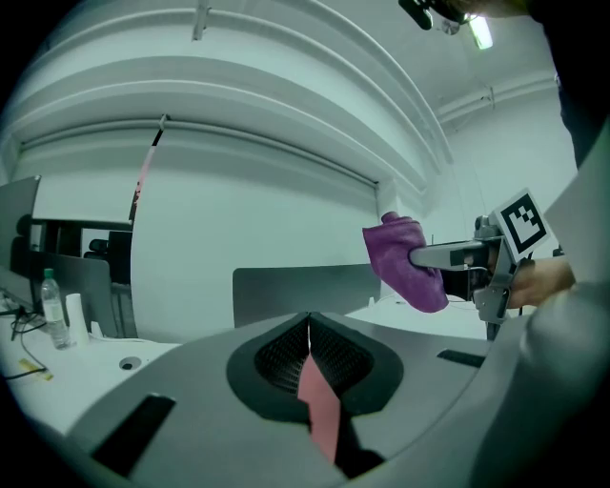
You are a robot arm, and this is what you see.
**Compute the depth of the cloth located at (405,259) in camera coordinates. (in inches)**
7.3

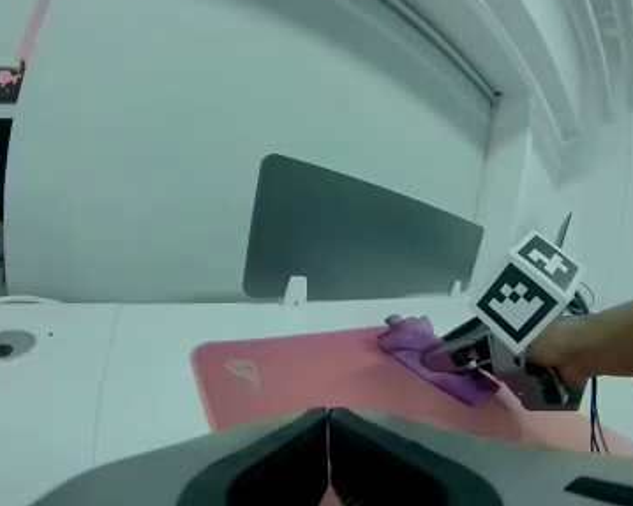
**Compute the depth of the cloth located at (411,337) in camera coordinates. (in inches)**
12.5

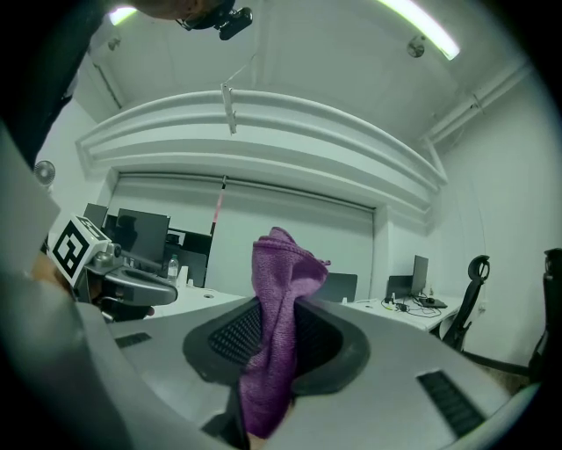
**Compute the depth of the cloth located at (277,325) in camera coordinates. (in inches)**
3.6

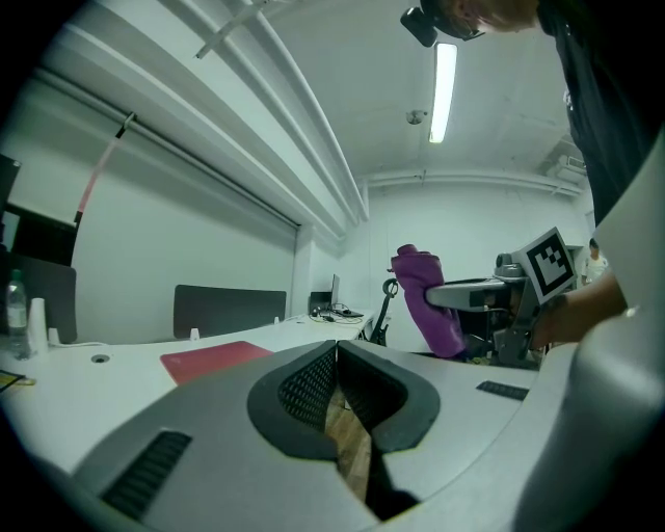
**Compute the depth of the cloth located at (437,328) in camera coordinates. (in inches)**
7.2

